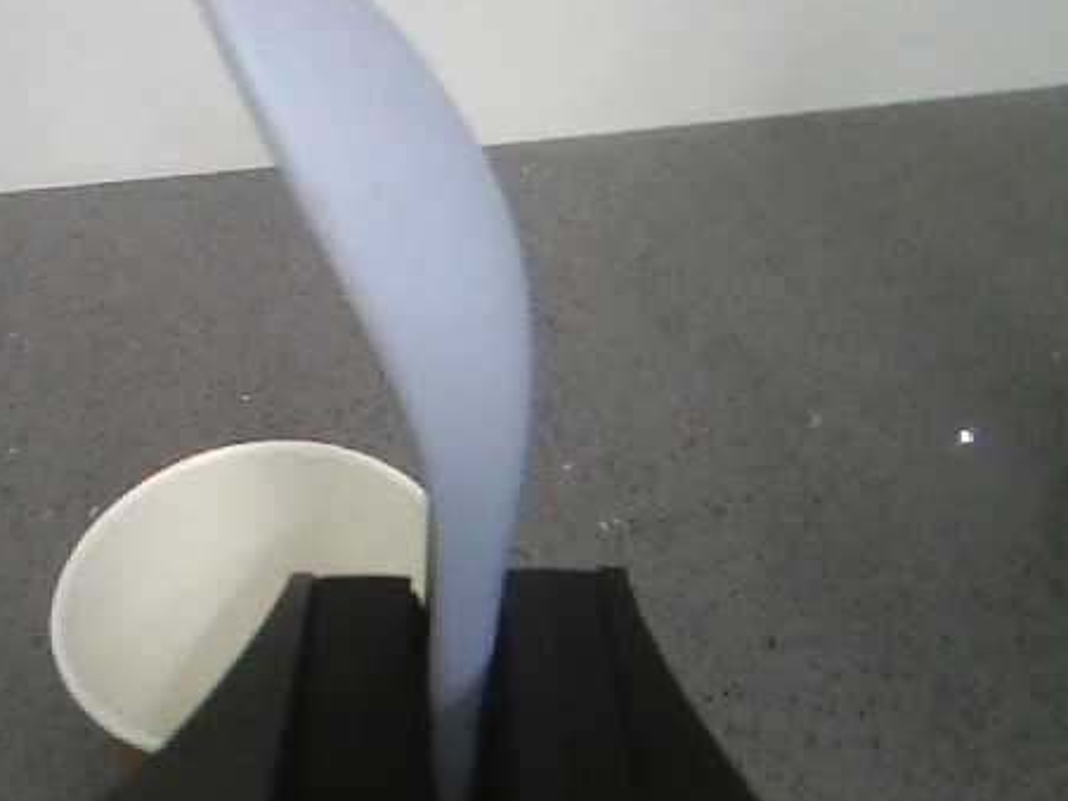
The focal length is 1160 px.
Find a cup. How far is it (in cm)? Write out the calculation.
Location: (176, 575)
Edge pixels: (58, 667), (398, 472)
Apparent span = √((398 - 58)² + (667 - 472)²) = 392 px
Real span ≈ 8.7 cm
Depth = focal length · real span / apparent span = 1160 · 8.7 / 392 = 25.7 cm
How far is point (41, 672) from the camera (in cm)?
39.0
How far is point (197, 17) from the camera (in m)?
0.602
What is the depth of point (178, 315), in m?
0.546
